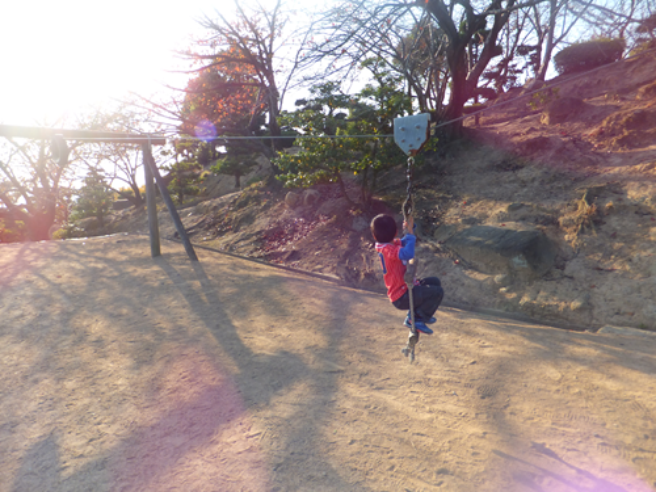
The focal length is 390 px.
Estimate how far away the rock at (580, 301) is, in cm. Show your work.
Opposite edges: (569, 304), (589, 304)
Physical size: about 33.8 cm
Apparent size = 589 - 569 = 20 px
Depth = focal length * physical size / apparent size = 390 * 33.8 / 20 = 659.1 cm
